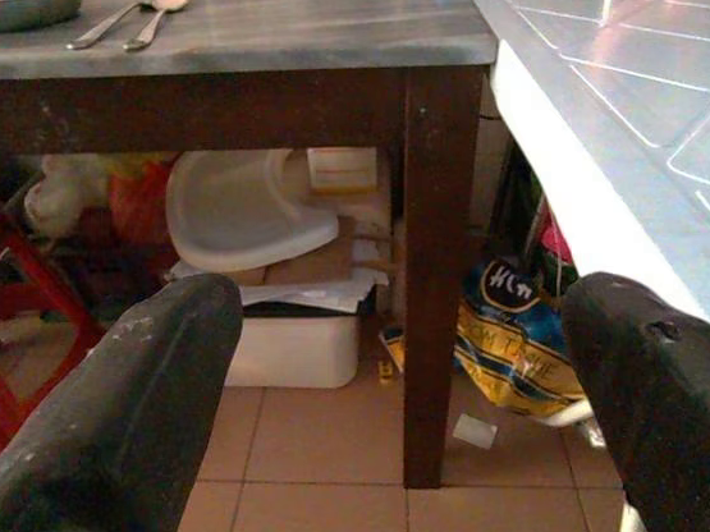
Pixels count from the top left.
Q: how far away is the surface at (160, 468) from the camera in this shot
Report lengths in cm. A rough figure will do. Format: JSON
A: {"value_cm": 7}
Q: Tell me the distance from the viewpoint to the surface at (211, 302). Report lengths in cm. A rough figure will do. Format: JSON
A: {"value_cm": 9}
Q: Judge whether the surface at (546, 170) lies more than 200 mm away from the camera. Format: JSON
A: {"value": true}
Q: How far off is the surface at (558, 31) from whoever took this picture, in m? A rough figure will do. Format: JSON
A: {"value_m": 0.40}
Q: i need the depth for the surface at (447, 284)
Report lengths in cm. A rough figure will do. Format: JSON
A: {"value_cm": 56}
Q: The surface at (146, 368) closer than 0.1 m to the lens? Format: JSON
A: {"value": true}
